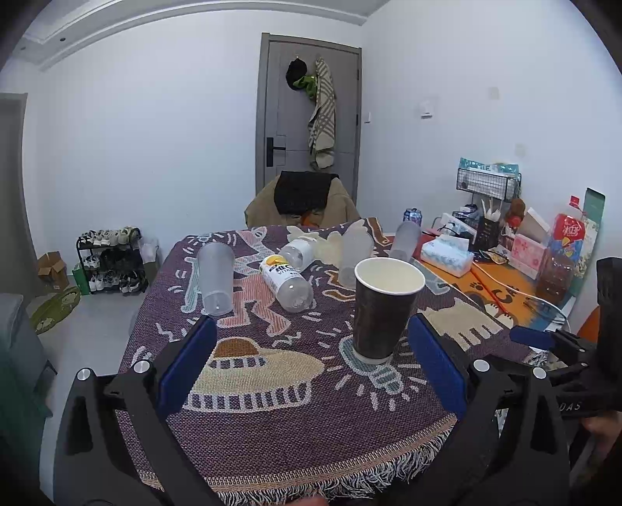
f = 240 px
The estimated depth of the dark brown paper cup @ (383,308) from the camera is 0.251 meters.
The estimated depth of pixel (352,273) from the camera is 0.476 meters.
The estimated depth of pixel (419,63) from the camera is 1.048 meters.
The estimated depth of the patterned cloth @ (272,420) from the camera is 0.218 meters.
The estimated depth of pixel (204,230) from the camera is 1.847 meters.
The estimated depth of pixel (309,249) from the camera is 0.548 meters.
